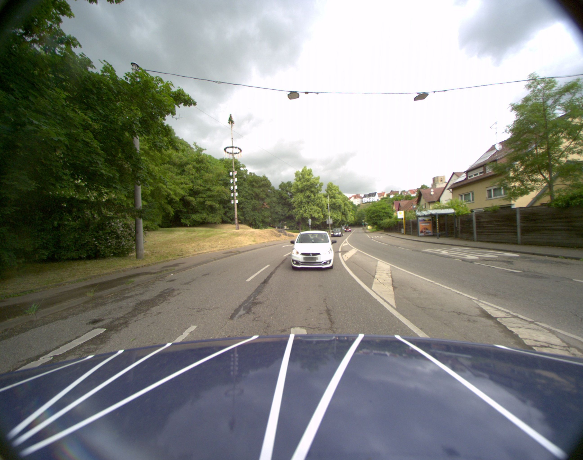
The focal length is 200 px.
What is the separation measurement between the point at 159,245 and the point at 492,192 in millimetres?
35292

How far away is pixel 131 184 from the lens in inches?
335

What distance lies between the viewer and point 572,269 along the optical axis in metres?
6.76

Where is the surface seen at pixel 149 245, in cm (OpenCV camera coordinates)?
(-1059, 98, 1515)

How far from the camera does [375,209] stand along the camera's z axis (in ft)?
160

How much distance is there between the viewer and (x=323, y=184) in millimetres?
44872

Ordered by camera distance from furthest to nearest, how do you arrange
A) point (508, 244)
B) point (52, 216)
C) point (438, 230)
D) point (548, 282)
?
point (438, 230)
point (508, 244)
point (52, 216)
point (548, 282)

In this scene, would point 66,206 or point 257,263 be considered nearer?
point 66,206

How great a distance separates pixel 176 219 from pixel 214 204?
1143 cm

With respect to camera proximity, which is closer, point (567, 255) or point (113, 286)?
point (113, 286)

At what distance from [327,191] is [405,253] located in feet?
169

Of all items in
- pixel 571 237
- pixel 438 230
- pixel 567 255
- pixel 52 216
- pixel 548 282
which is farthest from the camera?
pixel 438 230

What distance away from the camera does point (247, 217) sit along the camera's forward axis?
4818 centimetres

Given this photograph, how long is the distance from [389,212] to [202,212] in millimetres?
40520

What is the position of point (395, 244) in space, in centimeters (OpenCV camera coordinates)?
(920, 111, 1826)

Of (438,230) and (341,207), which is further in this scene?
(341,207)

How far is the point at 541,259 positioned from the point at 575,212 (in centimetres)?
284

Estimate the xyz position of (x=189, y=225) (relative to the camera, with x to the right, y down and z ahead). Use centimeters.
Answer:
(-1859, -119, 3671)

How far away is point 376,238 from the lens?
1082 inches

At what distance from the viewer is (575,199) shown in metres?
8.81

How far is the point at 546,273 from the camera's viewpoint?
6.45 m

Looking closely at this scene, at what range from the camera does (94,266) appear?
29.5 feet

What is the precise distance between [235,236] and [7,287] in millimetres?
18617
